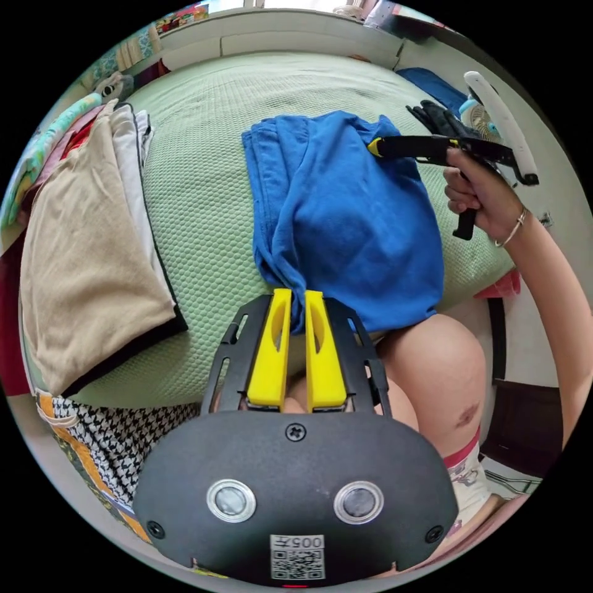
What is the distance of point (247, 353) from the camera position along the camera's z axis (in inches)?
3.08

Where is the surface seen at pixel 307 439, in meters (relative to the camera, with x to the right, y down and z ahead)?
(0.003, 0.043, 0.045)

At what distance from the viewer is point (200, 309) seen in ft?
0.57

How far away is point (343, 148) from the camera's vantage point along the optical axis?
180 millimetres

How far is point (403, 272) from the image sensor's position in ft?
0.62

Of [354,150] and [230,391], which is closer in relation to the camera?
[230,391]

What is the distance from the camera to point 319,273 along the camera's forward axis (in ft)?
0.64

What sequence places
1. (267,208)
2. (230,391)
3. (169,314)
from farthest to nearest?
1. (267,208)
2. (169,314)
3. (230,391)

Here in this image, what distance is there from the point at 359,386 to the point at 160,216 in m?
0.27

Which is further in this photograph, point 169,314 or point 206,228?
point 206,228

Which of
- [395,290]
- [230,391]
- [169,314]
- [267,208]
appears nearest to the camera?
[230,391]

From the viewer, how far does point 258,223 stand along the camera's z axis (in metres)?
0.17

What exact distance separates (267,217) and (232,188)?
0.07m

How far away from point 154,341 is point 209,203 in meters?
0.17

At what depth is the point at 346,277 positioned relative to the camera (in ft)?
0.64

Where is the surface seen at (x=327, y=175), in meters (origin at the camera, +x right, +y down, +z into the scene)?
(0.037, -0.156, 0.178)

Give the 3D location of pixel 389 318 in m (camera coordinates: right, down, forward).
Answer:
(0.115, 0.020, 0.199)

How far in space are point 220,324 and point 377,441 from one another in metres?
0.18

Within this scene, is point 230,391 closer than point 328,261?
Yes

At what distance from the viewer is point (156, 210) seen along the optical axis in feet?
0.53

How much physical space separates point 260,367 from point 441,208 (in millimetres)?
350

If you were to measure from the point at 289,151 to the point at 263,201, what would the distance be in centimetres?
8.9

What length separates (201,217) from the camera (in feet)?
0.57
